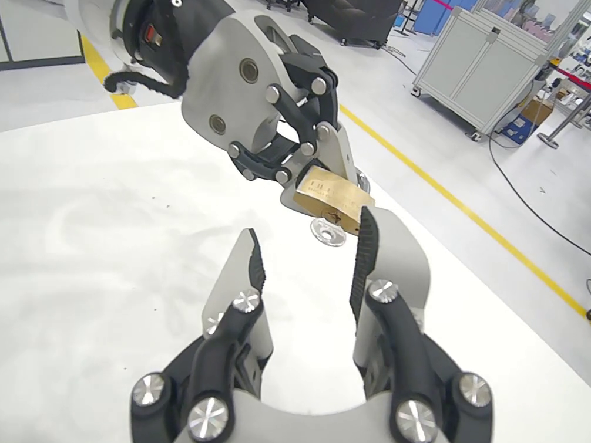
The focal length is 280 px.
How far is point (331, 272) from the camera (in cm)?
37.8
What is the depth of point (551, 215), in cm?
225.0
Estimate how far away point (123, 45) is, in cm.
14.6
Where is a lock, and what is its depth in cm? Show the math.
Location: (331, 196)
Edge pixels: (325, 216), (344, 178)
Size in the image = √((344 - 325)² + (216 - 178)²) = 42 px
Actual size ≈ 2.5 cm
Depth = focal length × actual size / size in the image = 280 × 2.5 / 42 = 16.7 cm
